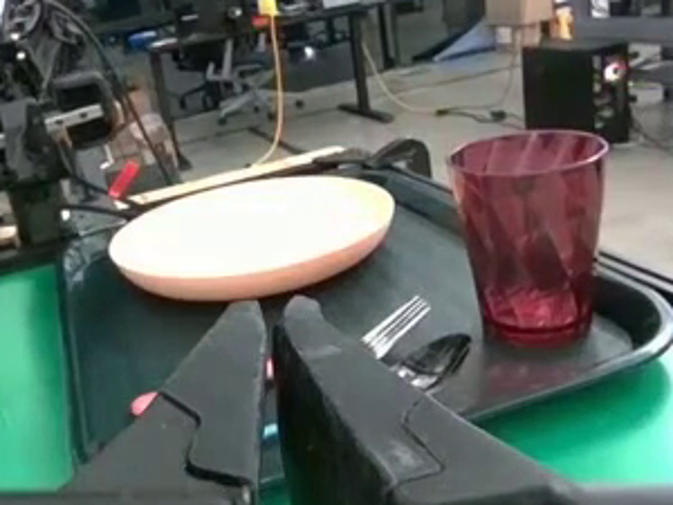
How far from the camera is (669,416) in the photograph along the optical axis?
1.263ft

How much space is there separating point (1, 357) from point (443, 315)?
0.329 meters

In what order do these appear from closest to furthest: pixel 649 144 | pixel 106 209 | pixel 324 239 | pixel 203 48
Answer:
pixel 324 239
pixel 106 209
pixel 649 144
pixel 203 48

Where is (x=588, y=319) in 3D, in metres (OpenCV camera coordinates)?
(0.148, 0.040, 0.468)

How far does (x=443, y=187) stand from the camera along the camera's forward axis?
73.6 cm

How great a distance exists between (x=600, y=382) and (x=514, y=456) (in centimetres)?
37.7

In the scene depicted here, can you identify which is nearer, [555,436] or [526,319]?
[555,436]

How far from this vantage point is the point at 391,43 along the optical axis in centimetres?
564.6

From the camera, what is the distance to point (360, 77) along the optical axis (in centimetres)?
519.1

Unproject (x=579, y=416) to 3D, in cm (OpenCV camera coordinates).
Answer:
(11.9, 8.2, 39.2)

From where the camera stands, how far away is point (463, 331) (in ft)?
1.585

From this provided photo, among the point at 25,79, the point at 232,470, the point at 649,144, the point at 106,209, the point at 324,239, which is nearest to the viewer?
the point at 232,470

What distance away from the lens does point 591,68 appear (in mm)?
3589

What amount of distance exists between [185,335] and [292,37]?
4980 mm

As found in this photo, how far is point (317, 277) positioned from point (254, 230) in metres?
0.153

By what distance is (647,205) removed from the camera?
3014 millimetres

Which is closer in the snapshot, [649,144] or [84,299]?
[84,299]

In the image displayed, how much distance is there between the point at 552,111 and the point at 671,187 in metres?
0.852

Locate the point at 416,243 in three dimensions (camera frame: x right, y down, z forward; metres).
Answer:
(0.064, -0.008, 0.633)

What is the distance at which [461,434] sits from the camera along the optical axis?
0.228ft

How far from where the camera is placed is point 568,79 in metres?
3.705

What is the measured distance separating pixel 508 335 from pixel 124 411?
23.9 cm

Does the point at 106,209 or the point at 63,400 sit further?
the point at 106,209
